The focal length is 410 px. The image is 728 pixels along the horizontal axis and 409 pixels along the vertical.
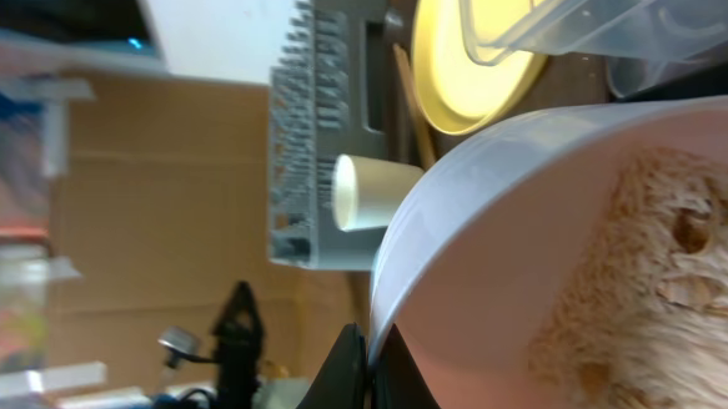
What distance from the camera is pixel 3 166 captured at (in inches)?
37.47

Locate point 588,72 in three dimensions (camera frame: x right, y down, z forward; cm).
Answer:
(12.7, -7.4, 22.7)

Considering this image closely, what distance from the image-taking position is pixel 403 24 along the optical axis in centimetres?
47.0

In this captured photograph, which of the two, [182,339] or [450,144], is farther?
[182,339]

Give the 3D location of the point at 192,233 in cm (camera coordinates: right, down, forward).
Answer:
(-44.4, 7.6, 105.0)

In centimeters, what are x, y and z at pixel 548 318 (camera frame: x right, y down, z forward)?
(6.1, 3.8, 13.4)

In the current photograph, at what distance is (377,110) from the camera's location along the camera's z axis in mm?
511

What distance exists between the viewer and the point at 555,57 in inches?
9.86

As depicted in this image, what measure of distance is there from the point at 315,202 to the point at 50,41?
0.965 meters

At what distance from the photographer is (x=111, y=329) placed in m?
0.982

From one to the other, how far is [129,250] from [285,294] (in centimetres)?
40.7

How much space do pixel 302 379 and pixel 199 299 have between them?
1.147 feet

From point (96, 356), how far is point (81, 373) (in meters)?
0.049

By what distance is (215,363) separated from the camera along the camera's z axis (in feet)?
1.691

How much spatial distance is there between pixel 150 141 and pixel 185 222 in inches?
8.93

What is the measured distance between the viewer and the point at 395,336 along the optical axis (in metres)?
0.084

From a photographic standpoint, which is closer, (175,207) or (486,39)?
(486,39)

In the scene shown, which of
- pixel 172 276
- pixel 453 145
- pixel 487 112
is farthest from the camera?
pixel 172 276

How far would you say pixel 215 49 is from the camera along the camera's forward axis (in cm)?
94.9

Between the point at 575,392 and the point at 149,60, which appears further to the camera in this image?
the point at 149,60

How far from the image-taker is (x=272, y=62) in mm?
1015

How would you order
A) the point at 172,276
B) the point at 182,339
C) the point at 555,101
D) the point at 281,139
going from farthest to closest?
the point at 172,276
the point at 281,139
the point at 182,339
the point at 555,101

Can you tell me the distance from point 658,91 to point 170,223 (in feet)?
3.490
